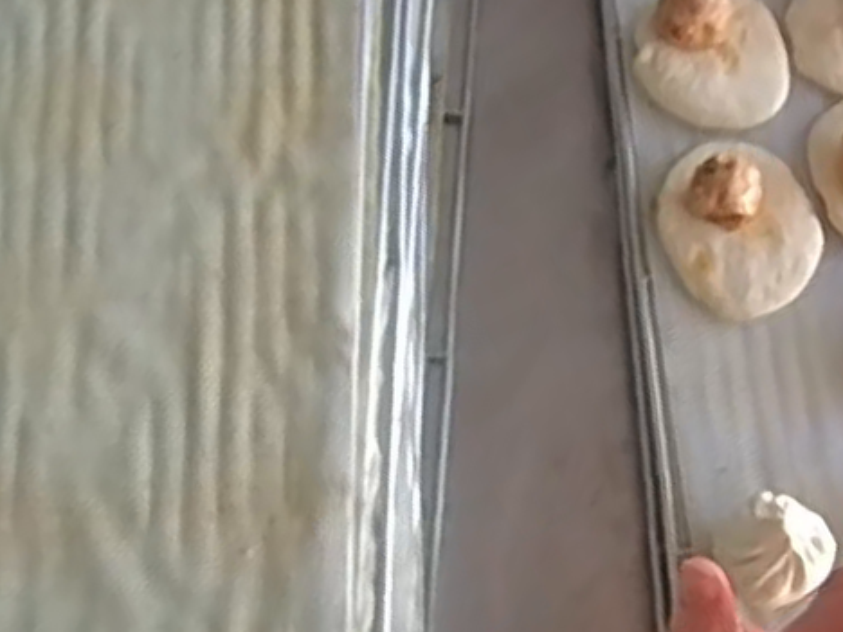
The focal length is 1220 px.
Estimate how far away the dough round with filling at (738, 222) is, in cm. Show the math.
Edge pixels: (738, 142), (738, 324)
Real size ≈ 9.6 cm
Apparent size = 324 - 142 = 182 px
Distance = focal length * real size / apparent size = 1220 * 9.6 / 182 = 64.4 cm
